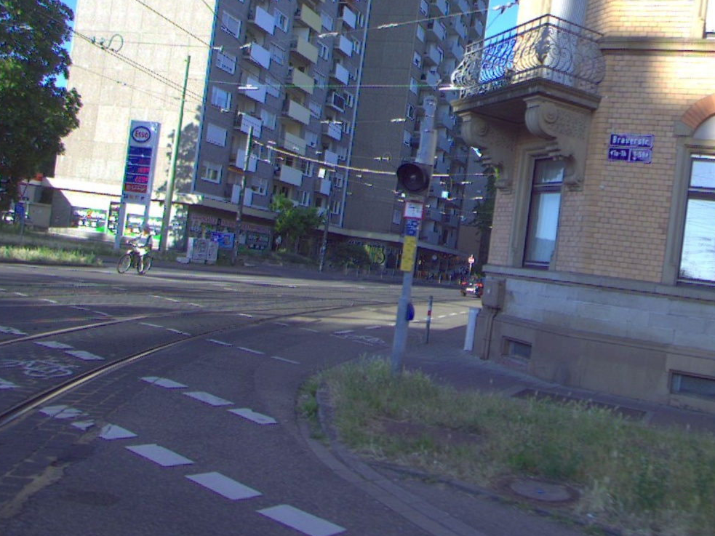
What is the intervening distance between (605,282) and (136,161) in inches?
1441

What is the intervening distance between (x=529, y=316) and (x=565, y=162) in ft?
8.25

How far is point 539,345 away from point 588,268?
1.48 metres

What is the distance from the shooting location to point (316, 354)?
11.9 m

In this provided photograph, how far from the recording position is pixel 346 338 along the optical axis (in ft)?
48.3

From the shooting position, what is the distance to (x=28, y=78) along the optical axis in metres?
37.5

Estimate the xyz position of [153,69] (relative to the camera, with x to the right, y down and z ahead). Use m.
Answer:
(-15.05, -14.36, 57.16)

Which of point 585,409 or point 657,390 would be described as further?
point 657,390

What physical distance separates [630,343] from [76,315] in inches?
366

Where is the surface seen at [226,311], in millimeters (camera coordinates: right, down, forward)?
(-2984, 981, 17558)

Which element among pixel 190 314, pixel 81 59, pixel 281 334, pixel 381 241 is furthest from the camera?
pixel 381 241

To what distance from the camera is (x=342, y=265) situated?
6879 centimetres

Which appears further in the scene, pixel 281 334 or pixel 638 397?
pixel 281 334

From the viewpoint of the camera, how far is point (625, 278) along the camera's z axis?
401 inches

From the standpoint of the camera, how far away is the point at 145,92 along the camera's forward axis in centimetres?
5738

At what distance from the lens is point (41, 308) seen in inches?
543

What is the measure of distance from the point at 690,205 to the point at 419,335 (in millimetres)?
8569

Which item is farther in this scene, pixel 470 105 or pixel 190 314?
pixel 190 314

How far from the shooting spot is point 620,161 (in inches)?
405

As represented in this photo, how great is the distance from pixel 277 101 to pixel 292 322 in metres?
50.1

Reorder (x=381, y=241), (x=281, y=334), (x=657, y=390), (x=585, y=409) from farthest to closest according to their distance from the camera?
1. (x=381, y=241)
2. (x=281, y=334)
3. (x=657, y=390)
4. (x=585, y=409)

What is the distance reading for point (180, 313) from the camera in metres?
15.8

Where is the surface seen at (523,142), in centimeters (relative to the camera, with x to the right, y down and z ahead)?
(291, -211, 1229)
